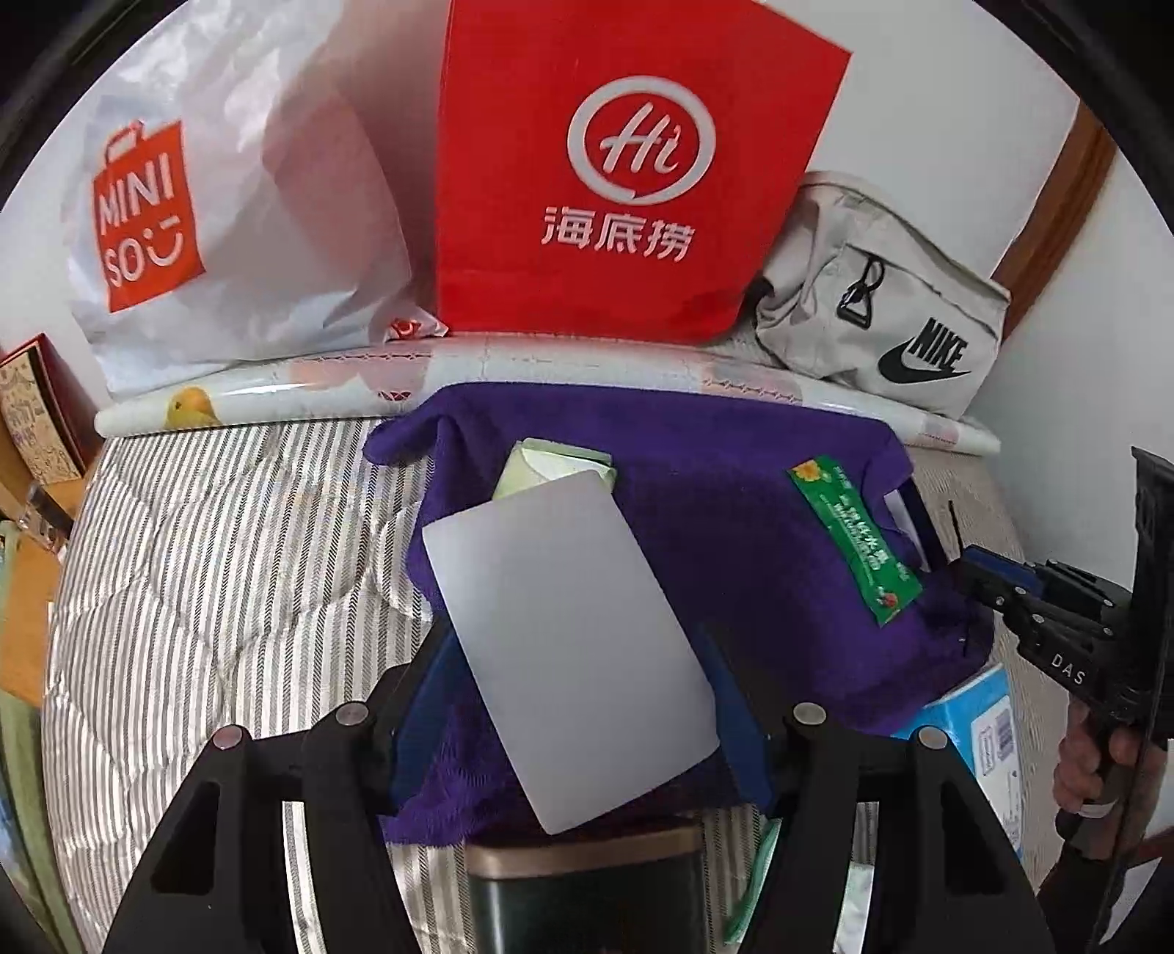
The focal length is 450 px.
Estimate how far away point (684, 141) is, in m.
0.187
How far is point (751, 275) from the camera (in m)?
0.281
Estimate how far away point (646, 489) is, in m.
0.254
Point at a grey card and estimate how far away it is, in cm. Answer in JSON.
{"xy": [565, 646], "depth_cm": 10.1}
